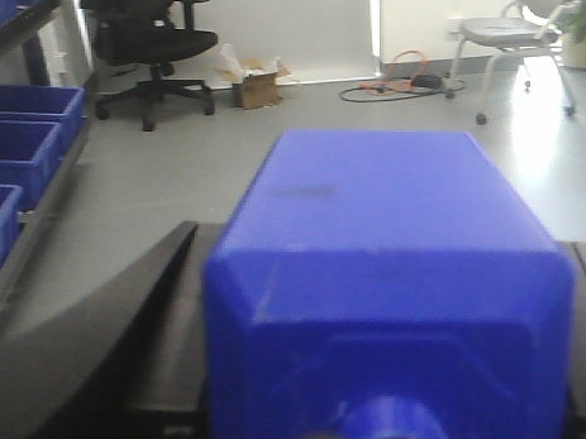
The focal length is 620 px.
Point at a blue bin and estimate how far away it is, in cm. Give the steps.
Position in the image: (387, 291)
Edge pixels: (204, 301), (571, 301)
Span in pixels = 571 - 204 = 367 px
Physical span: about 4.2 cm
Distance = focal length * physical span / span in pixels = 620 * 4.2 / 367 = 7.1 cm
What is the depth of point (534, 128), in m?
2.975
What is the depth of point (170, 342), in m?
0.086
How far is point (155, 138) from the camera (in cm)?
300.1
